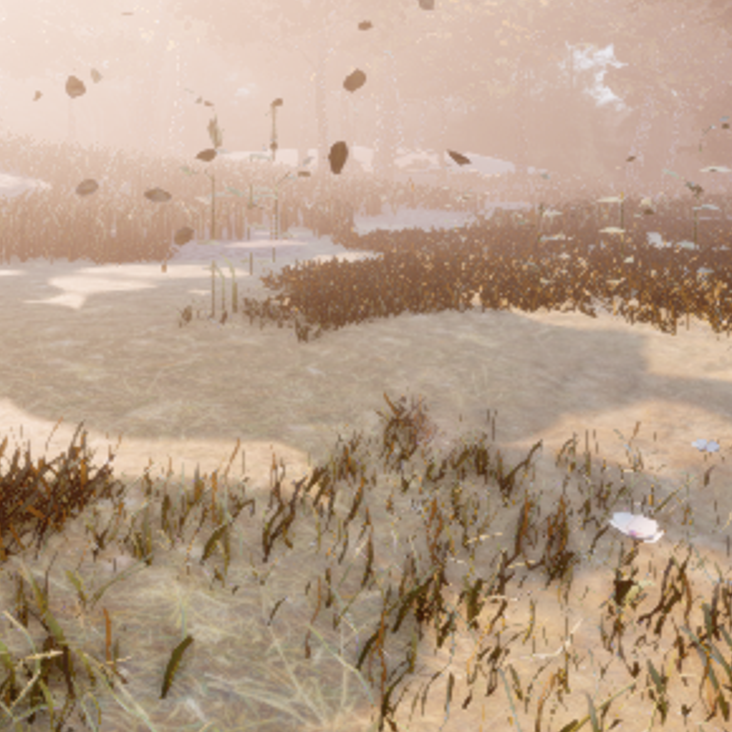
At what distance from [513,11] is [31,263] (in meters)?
59.4

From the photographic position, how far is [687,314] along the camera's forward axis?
11.3m

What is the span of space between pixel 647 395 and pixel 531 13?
200 ft

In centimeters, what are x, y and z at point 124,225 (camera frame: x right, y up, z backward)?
(-681, 403, -2205)

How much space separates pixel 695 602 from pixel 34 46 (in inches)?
2065

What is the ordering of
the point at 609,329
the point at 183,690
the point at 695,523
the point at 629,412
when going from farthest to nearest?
the point at 609,329
the point at 629,412
the point at 695,523
the point at 183,690

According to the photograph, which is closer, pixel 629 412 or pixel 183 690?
pixel 183 690

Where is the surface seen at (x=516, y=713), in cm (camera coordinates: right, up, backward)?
(68, -155, -410)

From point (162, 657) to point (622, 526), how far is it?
2806 millimetres

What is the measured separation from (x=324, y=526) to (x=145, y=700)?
213 centimetres

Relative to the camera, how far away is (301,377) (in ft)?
29.6

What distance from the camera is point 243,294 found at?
1366 cm

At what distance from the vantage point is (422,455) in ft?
22.3

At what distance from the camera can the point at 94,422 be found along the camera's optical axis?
723cm

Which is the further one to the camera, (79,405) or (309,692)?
(79,405)

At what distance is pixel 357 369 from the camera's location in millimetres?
9420

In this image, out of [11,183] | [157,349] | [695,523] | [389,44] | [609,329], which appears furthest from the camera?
[389,44]

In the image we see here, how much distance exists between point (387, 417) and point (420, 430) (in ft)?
1.64

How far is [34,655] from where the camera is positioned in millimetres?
3557

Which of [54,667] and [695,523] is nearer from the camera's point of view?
[54,667]

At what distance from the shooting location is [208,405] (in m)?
7.96

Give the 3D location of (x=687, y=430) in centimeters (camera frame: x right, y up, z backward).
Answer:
(317, -55, -841)

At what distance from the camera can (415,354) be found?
10105 millimetres
